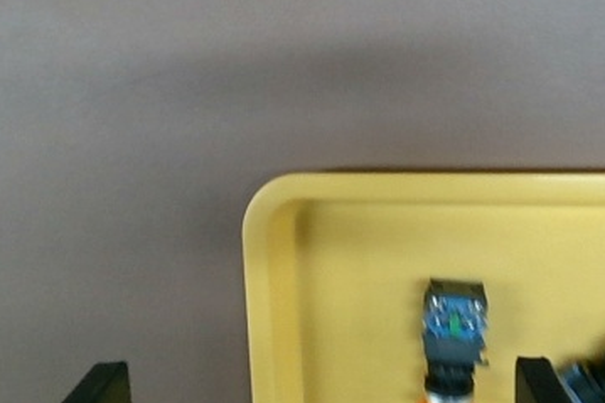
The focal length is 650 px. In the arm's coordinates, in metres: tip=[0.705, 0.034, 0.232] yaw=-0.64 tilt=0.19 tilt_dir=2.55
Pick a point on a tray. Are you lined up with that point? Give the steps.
Tray: at (329, 400)
Where the gripper would land: (411, 195)
Gap right in the picture ≈ -0.055 m
Gap up in the picture ≈ -0.142 m
Picture right, in the arm's axes = (cos(yaw), sin(yaw)) = (cos(-0.64), sin(-0.64)) = (0.802, -0.597)
Picture up, in the arm's axes = (-sin(yaw), cos(yaw)) = (0.597, 0.802)
Move = gap right × picture right + gap up × picture up = -0.055 × (0.802, -0.597) + (-0.142) × (0.597, 0.802) = (-0.129, -0.081) m
Goal = tip + move = (0.705, 0.034) + (-0.129, -0.081) = (0.576, -0.047) m
Length of the move = √((-0.129)² + (-0.081)²) = 0.152 m
Lined up (within 0.02 m)? 0.152 ≥ 0.02, so no
